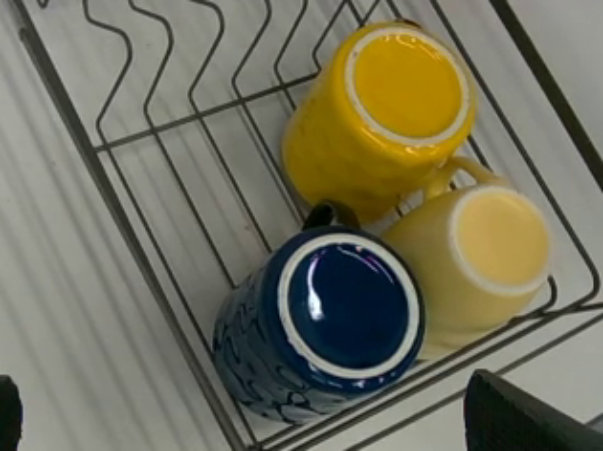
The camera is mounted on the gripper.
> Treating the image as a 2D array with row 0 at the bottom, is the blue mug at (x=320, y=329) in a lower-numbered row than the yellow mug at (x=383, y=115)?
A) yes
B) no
A) yes
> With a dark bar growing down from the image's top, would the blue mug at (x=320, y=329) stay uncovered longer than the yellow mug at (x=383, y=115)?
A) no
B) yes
B) yes
